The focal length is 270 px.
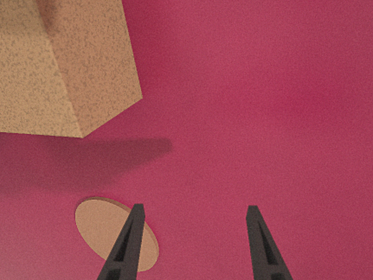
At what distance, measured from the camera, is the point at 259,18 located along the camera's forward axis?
0.12 m

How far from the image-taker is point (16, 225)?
31.9 cm

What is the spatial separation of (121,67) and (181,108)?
4.0cm

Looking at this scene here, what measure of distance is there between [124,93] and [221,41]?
58 mm

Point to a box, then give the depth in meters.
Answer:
(21, 39), 0.109 meters

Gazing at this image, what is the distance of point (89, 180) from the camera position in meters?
0.23

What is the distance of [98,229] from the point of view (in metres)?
0.25

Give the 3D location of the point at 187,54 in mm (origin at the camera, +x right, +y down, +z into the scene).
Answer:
(0, -45, 144)

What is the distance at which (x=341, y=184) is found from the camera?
14.5 cm

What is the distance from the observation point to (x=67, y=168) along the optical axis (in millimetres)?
230

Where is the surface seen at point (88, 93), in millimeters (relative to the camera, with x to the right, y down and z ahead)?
(-45, -22, 125)

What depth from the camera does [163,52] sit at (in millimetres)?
148

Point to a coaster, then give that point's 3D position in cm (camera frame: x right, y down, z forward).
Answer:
[106,226], at (-7.0, 7.5, 24.1)

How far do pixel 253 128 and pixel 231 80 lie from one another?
0.03 meters

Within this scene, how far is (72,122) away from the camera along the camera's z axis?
12.1cm
